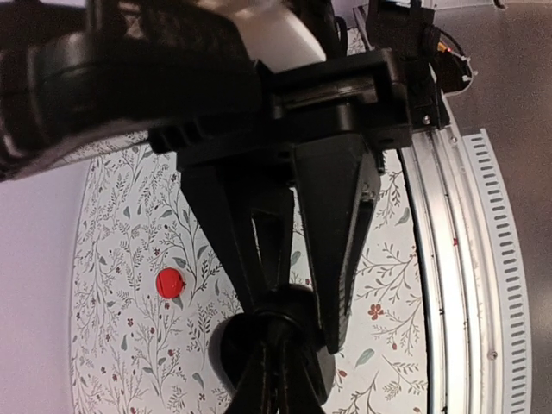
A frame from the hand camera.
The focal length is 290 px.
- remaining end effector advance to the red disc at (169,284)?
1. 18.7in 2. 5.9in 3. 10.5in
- 3
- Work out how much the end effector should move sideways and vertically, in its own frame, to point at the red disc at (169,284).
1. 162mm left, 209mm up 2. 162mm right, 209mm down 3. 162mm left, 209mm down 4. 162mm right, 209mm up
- 3
